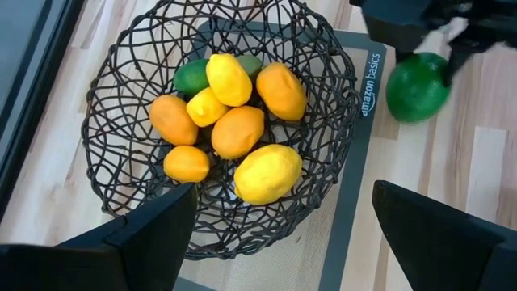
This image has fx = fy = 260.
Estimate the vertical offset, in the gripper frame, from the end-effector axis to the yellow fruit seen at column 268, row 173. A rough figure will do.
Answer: down 7 centimeters
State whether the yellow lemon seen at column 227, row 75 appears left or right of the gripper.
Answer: left
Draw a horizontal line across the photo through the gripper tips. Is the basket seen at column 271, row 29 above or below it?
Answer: above
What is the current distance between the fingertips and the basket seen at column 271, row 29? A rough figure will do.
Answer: 36 centimeters
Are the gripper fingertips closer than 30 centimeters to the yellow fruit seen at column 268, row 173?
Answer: yes
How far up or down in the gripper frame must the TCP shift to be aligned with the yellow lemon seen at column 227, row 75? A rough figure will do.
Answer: up 3 centimeters
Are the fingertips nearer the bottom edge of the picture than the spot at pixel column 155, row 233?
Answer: no
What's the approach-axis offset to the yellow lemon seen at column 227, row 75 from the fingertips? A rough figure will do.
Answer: 21 centimeters
